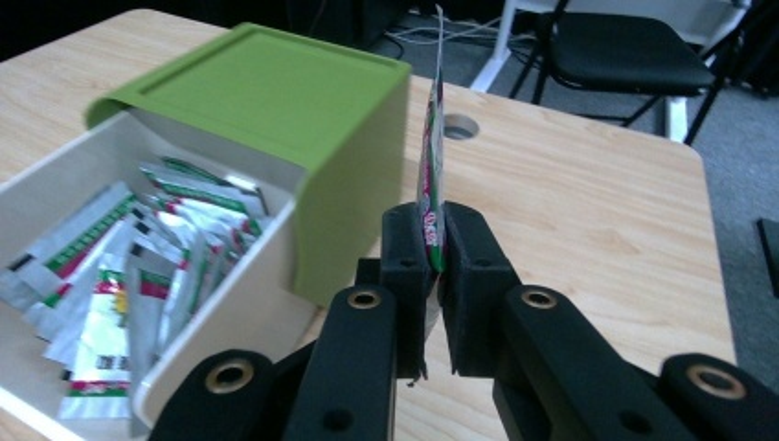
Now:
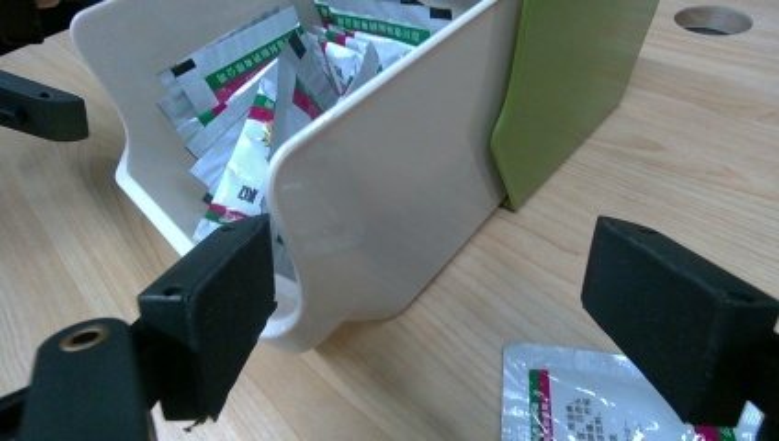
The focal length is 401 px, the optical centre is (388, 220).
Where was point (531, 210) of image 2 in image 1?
hidden
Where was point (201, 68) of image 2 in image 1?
[38, 257]
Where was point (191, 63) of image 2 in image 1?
[28, 255]
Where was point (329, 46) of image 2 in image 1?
[162, 215]
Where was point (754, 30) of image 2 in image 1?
[480, 135]
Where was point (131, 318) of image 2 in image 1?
out of view
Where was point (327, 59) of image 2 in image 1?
[163, 228]
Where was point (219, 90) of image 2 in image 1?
[60, 270]
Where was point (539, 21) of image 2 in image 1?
[309, 220]
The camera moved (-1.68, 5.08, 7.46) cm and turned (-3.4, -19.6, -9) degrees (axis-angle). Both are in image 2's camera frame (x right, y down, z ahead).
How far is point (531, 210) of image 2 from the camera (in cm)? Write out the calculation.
Same point in image 1: hidden, so can't triangulate
Depth: about 20.7 cm
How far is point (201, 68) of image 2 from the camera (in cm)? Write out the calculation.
Same point in image 1: (38, 257)
Lens distortion: small
Corrected for the turn = (38, 257) rotated by (3.4, 19.6, 9) degrees = (230, 193)
Disparity in y = 193 - 68 = 125 px
Pixels from centre = 193 - 220 = -27 px
Depth = (focal length * move down - pixels from centre * move ahead) / disparity = (401 * 5.08 - (-27) * 7.46) / 125 = (2037.08 - (-201.42)) / 125 = 2238.5 / 125 = 17.9 cm
